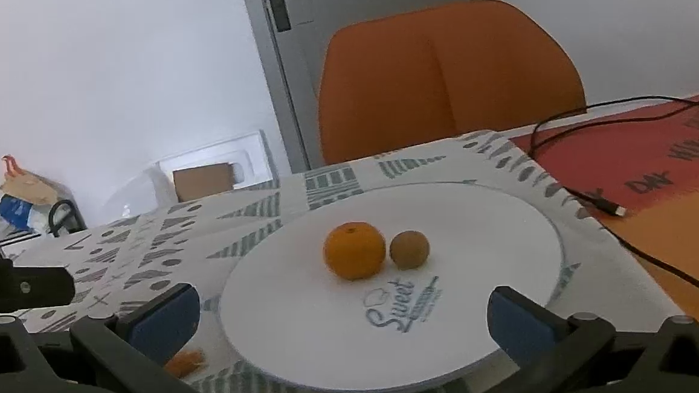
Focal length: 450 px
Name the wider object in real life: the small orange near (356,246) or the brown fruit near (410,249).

The small orange.

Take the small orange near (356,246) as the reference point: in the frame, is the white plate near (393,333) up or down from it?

Down.

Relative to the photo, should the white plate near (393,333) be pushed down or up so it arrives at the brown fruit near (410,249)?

Up.

